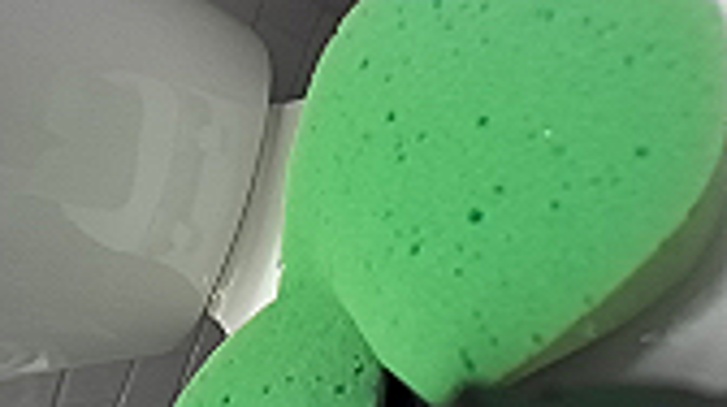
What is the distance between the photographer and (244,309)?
0.325m

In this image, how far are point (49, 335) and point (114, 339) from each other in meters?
0.046

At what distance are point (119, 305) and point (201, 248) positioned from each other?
7.1cm

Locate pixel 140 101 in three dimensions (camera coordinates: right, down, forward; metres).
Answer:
(-0.142, -0.070, 0.251)

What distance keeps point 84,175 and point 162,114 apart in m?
0.063

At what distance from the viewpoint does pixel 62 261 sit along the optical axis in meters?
0.247

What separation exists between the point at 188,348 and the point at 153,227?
1.279 ft

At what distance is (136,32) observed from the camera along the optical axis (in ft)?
0.820

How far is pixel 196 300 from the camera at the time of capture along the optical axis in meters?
0.328

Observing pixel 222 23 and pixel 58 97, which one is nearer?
pixel 58 97

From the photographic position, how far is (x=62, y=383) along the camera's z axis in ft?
1.611

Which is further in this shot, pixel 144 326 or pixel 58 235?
pixel 144 326

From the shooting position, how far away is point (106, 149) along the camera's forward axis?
0.242 meters

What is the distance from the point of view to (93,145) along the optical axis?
0.778ft

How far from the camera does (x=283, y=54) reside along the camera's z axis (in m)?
0.474

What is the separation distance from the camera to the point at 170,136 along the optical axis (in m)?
0.267

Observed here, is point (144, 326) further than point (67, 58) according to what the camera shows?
Yes

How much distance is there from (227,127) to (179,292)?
0.462ft

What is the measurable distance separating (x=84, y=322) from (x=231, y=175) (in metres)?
0.152

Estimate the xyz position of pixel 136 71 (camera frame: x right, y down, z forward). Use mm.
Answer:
(-143, -90, 249)

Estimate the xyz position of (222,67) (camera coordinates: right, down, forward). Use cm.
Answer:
(-10.1, -10.8, 29.2)
